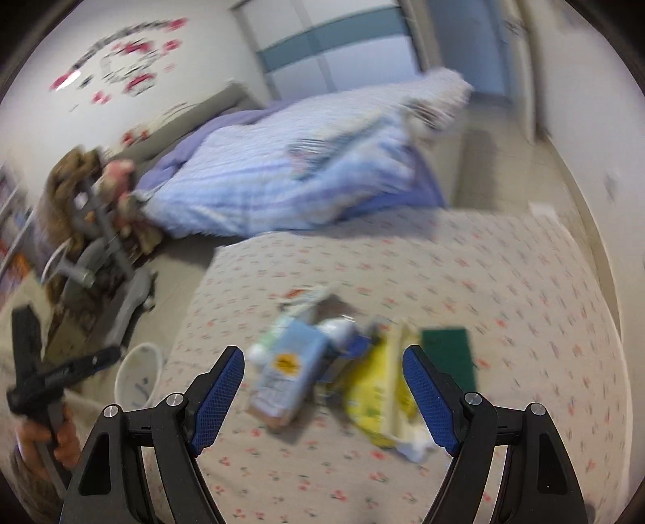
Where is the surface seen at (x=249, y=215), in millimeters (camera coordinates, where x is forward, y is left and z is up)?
(618, 197, 179)

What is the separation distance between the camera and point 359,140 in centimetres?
36.9

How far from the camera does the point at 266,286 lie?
42.6 cm

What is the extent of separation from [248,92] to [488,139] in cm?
219.1

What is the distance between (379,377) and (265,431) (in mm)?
164

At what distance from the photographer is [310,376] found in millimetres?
249

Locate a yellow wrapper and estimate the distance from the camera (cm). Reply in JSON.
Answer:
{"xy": [373, 393], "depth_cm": 20.6}

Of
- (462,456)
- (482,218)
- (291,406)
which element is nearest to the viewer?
(462,456)

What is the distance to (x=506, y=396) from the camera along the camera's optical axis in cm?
20.0

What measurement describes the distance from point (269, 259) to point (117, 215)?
5.226ft

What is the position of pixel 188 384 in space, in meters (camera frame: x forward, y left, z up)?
(0.338, 0.223, -0.164)

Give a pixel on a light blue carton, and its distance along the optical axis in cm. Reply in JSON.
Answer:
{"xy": [288, 373], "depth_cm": 24.7}

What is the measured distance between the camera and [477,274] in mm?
309

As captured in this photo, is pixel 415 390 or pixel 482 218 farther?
pixel 482 218

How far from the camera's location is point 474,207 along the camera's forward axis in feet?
2.803

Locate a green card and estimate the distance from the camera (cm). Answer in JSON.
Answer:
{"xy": [450, 355], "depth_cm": 23.0}

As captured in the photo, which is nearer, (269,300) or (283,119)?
(269,300)

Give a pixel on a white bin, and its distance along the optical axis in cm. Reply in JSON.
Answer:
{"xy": [137, 379], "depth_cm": 46.9}

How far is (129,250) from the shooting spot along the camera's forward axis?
142.8 cm

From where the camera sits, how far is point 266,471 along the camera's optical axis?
0.224 m

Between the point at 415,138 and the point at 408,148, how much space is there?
0.031 meters

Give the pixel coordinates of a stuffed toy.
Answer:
(118, 176)
